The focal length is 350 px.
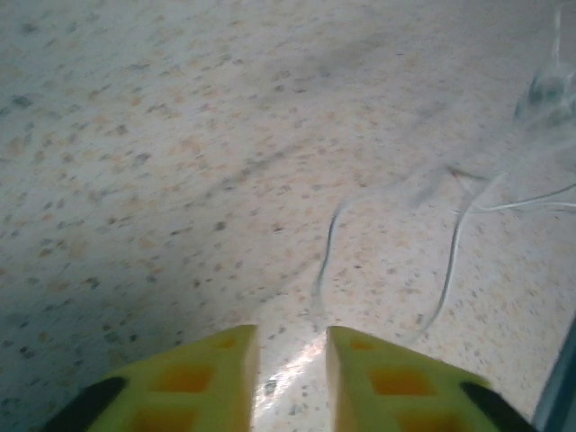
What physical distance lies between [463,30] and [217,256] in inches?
9.84

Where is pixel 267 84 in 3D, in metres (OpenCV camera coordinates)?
(-0.009, -0.059, 0.157)

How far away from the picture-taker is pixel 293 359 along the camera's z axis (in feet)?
0.446

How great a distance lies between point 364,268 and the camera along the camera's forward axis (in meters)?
0.163

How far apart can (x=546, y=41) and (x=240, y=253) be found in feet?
1.218

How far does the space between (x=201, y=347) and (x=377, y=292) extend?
10.7 cm

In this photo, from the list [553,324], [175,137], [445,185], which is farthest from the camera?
[553,324]

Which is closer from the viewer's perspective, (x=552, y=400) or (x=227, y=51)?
(x=227, y=51)

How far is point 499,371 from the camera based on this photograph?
0.195 m

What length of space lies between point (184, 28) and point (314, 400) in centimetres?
15.8

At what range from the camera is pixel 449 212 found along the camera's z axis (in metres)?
0.202

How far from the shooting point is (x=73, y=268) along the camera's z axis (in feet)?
0.349

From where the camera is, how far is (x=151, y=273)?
0.385 feet

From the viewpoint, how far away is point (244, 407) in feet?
0.259

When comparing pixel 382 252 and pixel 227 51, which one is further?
pixel 382 252

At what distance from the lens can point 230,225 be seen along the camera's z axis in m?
0.135

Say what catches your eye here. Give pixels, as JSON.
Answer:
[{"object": "pale cable", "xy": [328, 253]}]

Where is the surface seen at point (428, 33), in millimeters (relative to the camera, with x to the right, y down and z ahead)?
(94, -121, 231)
